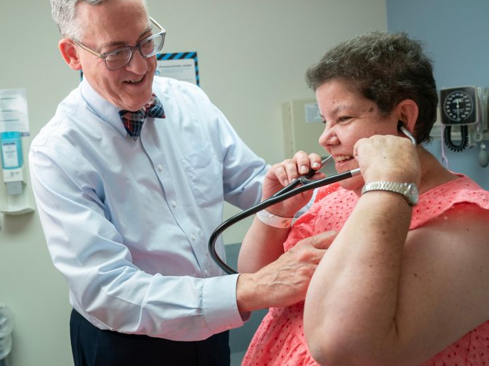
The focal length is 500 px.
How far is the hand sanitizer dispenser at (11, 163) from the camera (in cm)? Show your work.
Endpoints: (10, 131), (14, 196)
Real size: about 33.6 cm
Size in pixels = sqrt((14 - 10)^2 + (196 - 131)^2) = 65 px
Distance = focal length * real size / size in pixels = 500 * 33.6 / 65 = 258.5 cm
